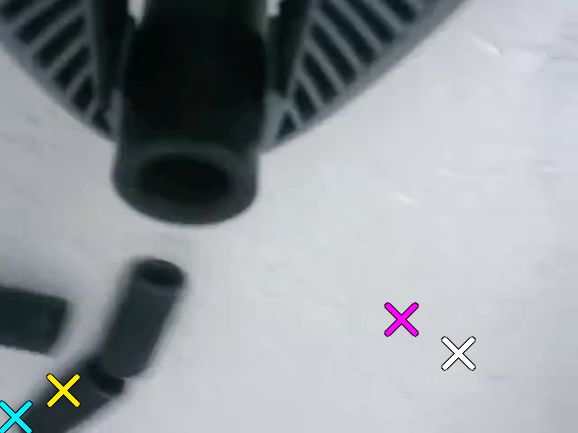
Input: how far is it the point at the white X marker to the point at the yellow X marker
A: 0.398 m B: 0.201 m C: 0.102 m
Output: B
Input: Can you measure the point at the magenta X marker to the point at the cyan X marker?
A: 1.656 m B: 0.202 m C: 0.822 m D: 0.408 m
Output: B
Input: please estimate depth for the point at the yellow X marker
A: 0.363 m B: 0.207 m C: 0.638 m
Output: B
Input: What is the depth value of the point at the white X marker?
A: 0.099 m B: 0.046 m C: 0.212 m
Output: C
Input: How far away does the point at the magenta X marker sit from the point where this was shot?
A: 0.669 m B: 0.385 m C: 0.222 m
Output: C
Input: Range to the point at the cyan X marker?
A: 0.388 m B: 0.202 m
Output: B
